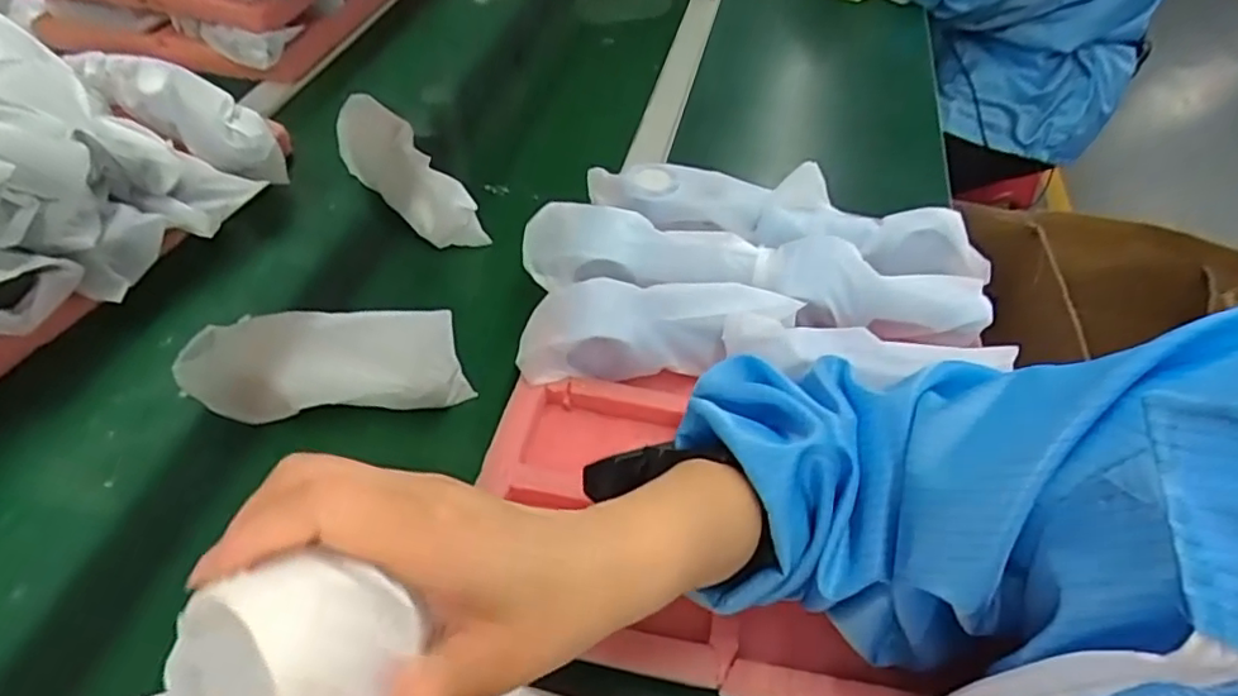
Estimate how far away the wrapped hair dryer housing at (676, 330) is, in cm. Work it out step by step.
Edge pixels: (521, 332), (794, 319)
True size ≈ 19.9 cm
Size in the image = √((794 − 521)² + (332 − 319)²) = 273 px
Focal length ≈ 710 px
Distance = focal length × true size ÷ size in the image = 710 × 19.9 ÷ 273 = 51.8 cm
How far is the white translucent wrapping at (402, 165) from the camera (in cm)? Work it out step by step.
Edge pixels: (340, 108), (491, 243)
True size ≈ 18.9 cm
Size in the image = √((491 − 340)² + (243 − 108)²) = 203 px
Distance = focal length × true size ÷ size in the image = 710 × 18.9 ÷ 203 = 66.1 cm
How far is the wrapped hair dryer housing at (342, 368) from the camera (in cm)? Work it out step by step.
Edge pixels: (173, 378), (455, 351)
True size ≈ 19.8 cm
Size in the image = √((455 − 173)² + (378 − 351)²) = 283 px
Distance = focal length × true size ÷ size in the image = 710 × 19.8 ÷ 283 = 49.7 cm
